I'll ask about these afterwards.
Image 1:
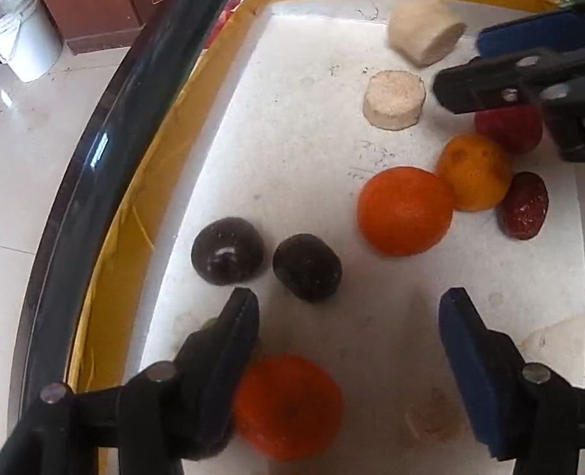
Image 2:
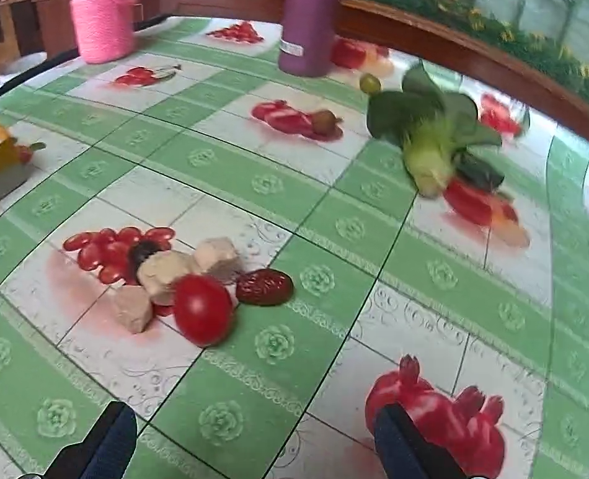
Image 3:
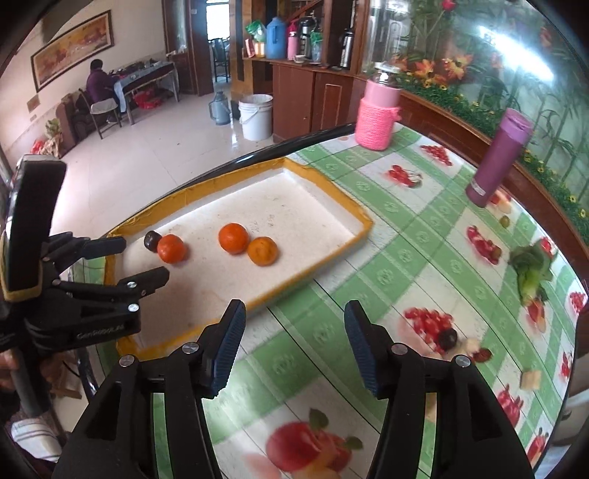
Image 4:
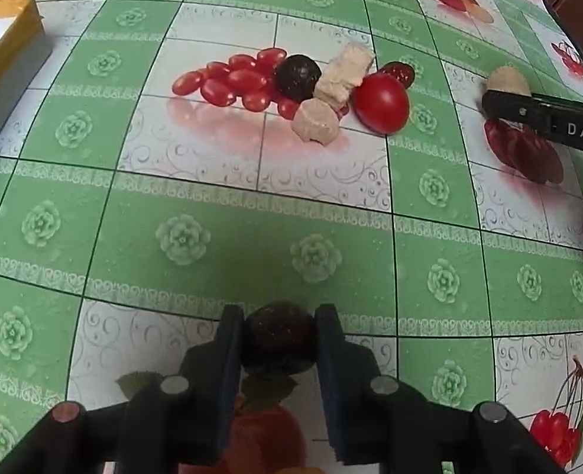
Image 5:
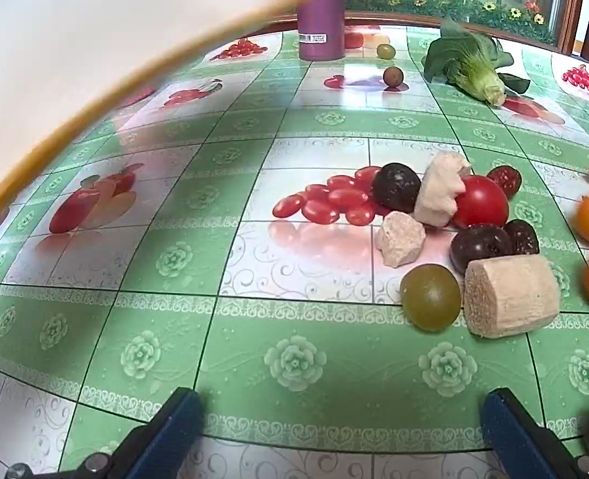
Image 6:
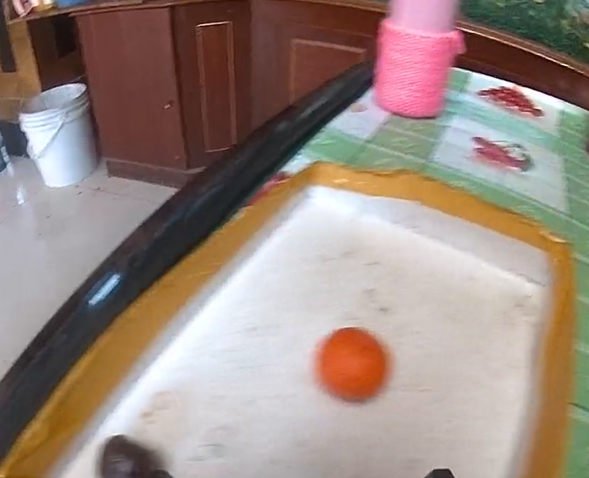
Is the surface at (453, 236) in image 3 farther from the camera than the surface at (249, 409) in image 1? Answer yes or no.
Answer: yes
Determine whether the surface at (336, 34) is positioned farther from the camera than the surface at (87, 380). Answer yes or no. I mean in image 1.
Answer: yes
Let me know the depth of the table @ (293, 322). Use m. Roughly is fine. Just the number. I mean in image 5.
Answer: 0.13
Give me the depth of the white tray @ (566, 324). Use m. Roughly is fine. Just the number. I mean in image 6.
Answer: 0.20
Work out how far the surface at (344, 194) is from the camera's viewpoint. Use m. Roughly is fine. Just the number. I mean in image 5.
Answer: 0.18
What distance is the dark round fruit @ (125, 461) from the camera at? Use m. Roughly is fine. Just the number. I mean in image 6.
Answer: 0.15
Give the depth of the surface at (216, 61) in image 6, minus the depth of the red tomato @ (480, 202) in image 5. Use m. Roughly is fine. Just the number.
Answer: 1.25
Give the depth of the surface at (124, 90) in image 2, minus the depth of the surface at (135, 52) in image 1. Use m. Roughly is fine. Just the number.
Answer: 0.14
